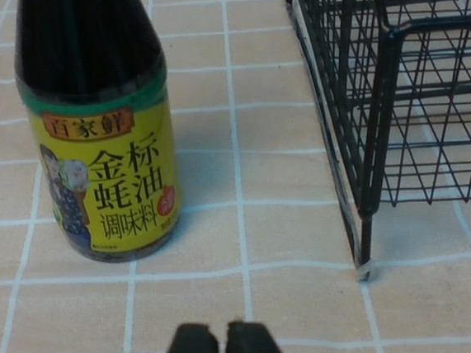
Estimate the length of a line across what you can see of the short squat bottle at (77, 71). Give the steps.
Actual span ~ 5.5 cm
Edge pixels: (16, 78), (165, 61)
Span in pixels = sqrt((165 - 16)**2 + (78 - 61)**2) = 150 px
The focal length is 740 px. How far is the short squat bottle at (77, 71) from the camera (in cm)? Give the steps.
Depth = focal length * actual span / span in pixels = 740 * 5.5 / 150 = 27.1 cm
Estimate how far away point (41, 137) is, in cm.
28.1
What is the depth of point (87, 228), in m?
0.303
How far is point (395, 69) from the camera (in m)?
0.229
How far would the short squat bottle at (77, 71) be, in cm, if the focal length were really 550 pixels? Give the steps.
Depth = focal length * actual span / span in pixels = 550 * 5.5 / 150 = 20.2 cm
